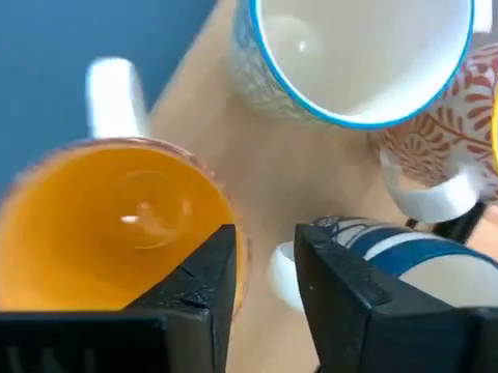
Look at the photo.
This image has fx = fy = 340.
In the gripper's own frame, what is the left/right and up/down move toward the blue-striped mug @ <430, 263>? (in cm) Digits only. Count right and down as positive.
Answer: 6.1, 1.6
Please estimate how far the blue-striped mug @ <430, 263> lies ahead of the gripper tips along its pointing axis. (in cm) Digits only.
Answer: 1.3
